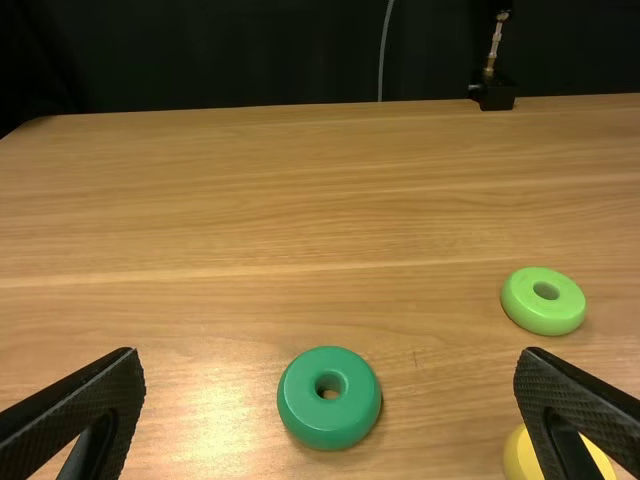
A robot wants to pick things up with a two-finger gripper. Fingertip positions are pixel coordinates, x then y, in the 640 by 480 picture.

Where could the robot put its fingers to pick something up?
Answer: [[487, 283], [597, 333]]

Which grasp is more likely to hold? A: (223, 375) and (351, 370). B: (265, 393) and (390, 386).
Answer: B

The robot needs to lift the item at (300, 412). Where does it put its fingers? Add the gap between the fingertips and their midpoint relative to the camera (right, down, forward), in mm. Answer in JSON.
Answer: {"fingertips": [[260, 405], [397, 401]], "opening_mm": 78, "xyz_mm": [3, 94, 222]}

